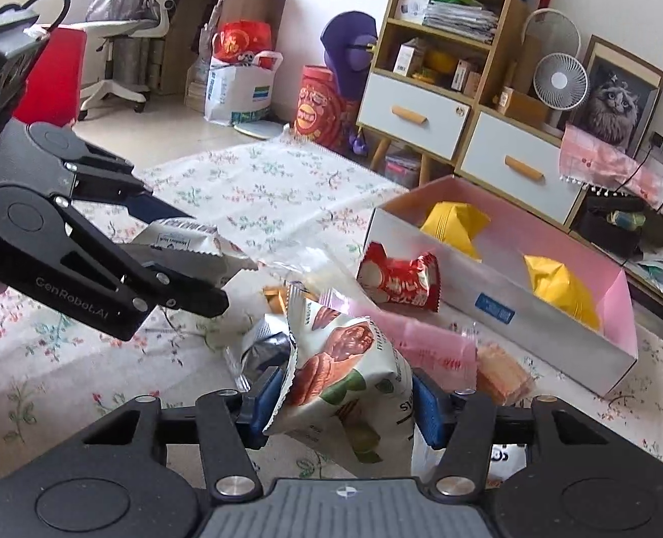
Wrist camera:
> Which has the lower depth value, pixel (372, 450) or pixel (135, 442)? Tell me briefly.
Pixel (135, 442), it seems.
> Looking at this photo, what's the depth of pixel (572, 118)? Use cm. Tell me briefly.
98.8 centimetres.
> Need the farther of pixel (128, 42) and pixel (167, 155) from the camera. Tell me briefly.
Pixel (128, 42), by depth.
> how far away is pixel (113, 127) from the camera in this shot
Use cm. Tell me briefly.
147.0 centimetres or so.
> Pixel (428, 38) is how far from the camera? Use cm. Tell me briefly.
Depth: 112.5 centimetres.
